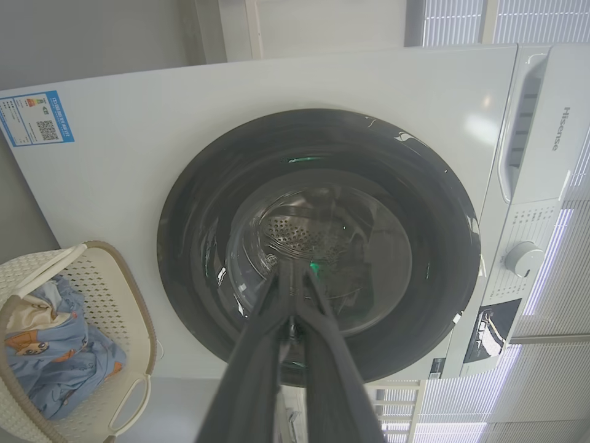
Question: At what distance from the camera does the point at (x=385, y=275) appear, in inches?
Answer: Roughly 20.2 in from the viewpoint.

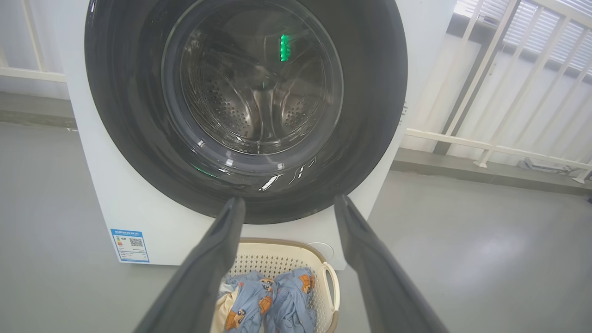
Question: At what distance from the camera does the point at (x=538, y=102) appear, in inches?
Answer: Roughly 54.6 in from the viewpoint.

